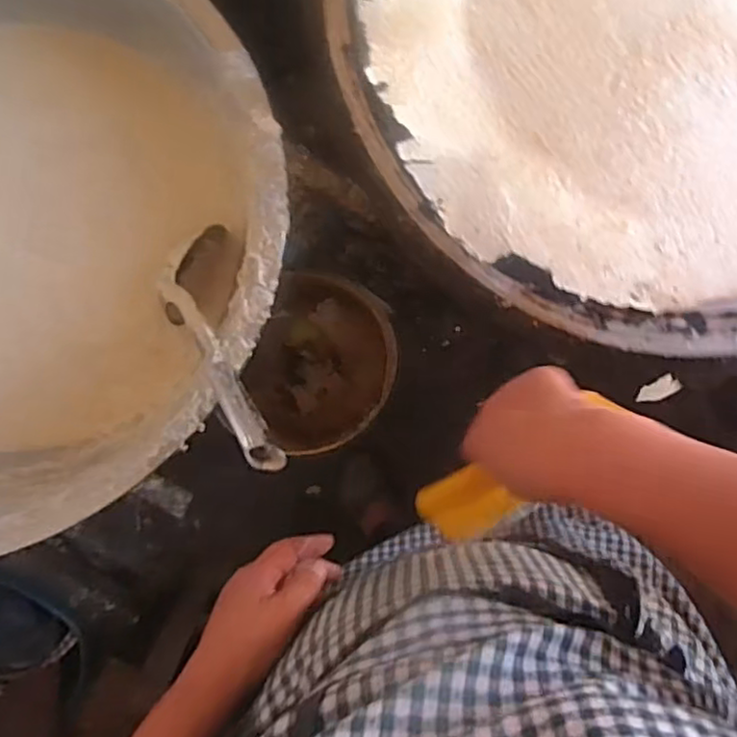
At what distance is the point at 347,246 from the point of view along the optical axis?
1261 mm

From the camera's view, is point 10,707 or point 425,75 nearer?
point 425,75

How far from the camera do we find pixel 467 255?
51.6 cm

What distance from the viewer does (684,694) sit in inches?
12.16

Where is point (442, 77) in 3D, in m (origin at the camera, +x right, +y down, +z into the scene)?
(0.061, -0.242, 0.504)

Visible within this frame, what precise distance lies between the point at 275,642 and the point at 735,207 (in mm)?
484

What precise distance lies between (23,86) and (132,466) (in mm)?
403

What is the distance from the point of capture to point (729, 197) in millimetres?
501

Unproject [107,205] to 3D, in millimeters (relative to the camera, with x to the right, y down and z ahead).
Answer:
(-265, -178, 723)

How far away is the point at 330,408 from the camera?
3.554ft

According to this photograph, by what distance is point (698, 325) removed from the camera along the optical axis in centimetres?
52.2

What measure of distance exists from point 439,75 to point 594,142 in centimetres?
14.2

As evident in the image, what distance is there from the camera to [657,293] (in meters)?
0.491

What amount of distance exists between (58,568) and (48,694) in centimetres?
14.7

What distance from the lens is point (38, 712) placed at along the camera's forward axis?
94.3 centimetres

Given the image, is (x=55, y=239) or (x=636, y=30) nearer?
(x=636, y=30)

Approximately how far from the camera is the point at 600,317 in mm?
519

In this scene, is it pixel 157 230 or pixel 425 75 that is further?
pixel 157 230

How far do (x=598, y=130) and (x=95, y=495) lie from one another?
50.5 centimetres

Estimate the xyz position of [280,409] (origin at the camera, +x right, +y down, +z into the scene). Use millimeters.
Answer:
(-129, 55, 1104)

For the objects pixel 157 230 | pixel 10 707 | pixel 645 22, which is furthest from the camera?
pixel 10 707

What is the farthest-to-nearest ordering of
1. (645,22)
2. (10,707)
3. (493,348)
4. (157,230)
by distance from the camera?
1. (493,348)
2. (10,707)
3. (157,230)
4. (645,22)

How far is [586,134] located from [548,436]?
0.271 meters
